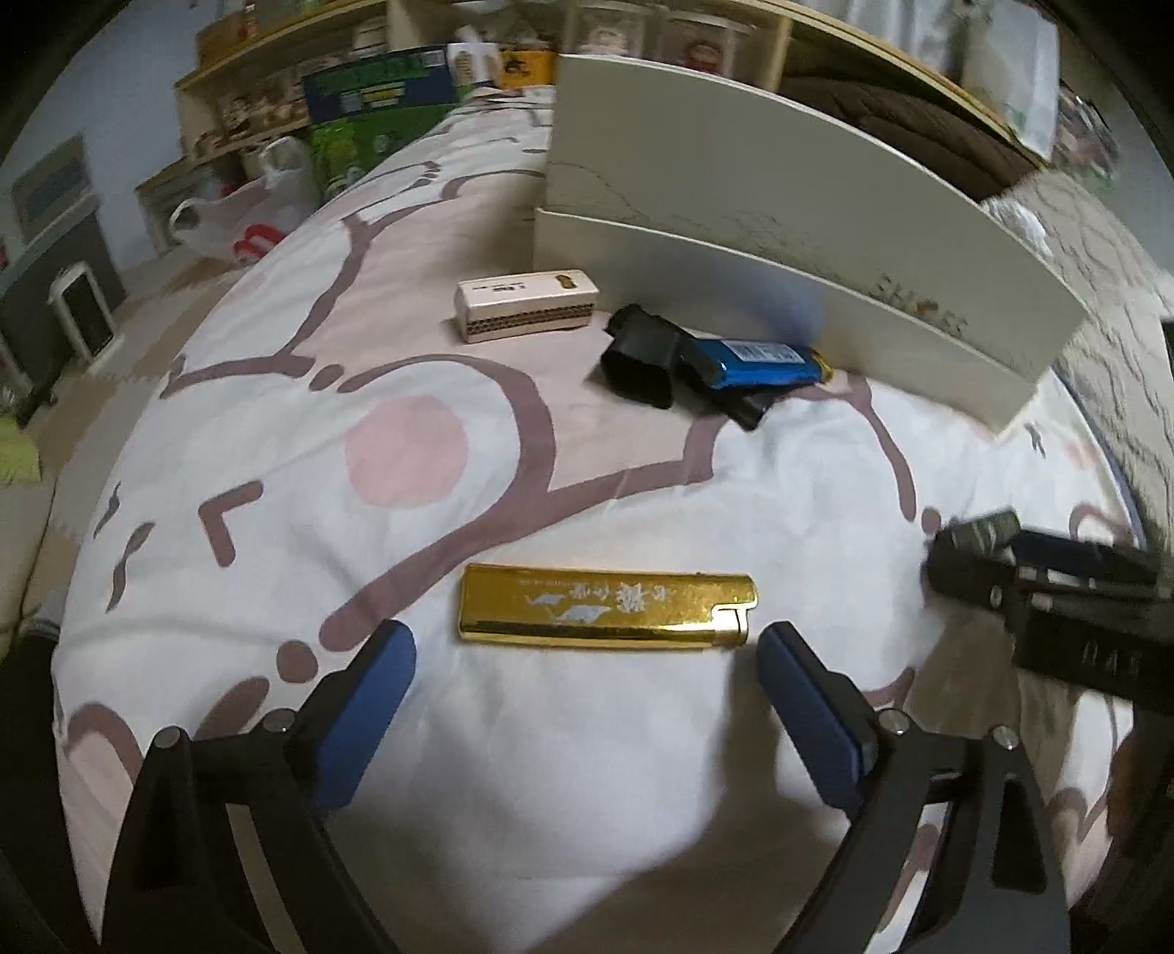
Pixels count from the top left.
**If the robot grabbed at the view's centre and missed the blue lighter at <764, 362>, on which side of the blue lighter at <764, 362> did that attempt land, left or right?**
left

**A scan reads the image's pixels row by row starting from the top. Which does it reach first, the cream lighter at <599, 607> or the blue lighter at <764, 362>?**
the blue lighter

